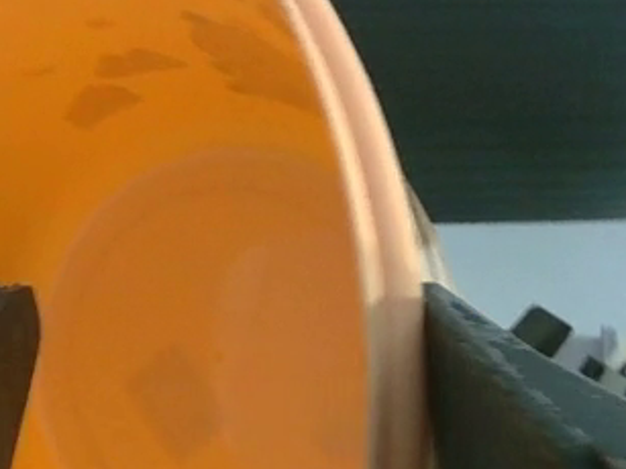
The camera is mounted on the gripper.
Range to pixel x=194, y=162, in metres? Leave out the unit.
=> 0.215
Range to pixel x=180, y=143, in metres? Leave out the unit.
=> 0.214
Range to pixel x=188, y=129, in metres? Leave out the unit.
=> 0.211
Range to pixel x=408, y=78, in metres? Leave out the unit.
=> 0.507
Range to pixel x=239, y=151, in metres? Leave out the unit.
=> 0.210
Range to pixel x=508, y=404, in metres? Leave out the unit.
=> 0.100
